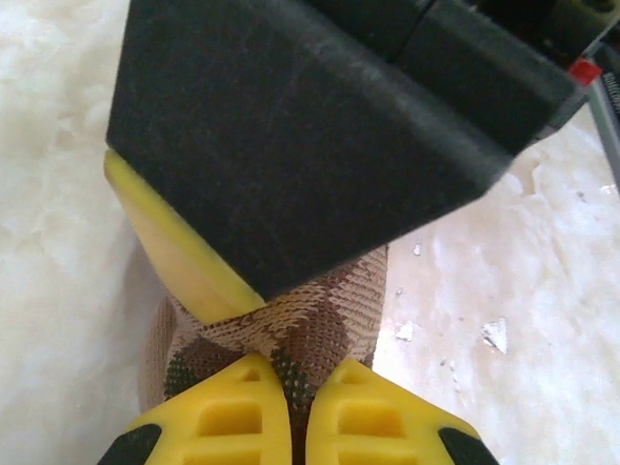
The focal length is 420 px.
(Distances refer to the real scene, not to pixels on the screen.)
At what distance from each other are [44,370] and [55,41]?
0.437 feet

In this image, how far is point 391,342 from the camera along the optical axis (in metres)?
0.153

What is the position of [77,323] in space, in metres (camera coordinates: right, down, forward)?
(-0.069, 0.027, 0.119)

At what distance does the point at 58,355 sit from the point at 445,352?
0.430 ft

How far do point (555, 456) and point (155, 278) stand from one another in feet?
0.517

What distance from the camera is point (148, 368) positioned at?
0.118 meters

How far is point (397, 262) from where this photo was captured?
0.564ft

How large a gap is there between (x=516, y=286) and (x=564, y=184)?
9.1 centimetres

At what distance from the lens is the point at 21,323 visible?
11.4 cm

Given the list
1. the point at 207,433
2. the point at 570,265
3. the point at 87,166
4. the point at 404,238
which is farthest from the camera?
the point at 570,265

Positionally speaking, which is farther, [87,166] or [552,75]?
[87,166]

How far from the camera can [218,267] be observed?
6.1 centimetres

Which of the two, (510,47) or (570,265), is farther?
(570,265)

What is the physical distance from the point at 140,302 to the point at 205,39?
3.81 inches

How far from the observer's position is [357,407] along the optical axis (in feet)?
0.235

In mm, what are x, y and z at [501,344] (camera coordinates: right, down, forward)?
(78, 46, 170)

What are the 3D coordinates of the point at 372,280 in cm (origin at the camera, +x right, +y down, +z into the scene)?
(1.4, 1.1, 9.4)

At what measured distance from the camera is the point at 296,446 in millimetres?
69

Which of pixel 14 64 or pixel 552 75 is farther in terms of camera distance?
pixel 14 64

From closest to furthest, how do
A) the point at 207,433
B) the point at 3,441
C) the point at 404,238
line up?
1. the point at 207,433
2. the point at 3,441
3. the point at 404,238

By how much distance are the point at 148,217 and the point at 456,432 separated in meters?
0.057

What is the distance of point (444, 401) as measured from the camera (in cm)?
14.9

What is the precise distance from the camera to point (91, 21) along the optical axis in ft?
0.581
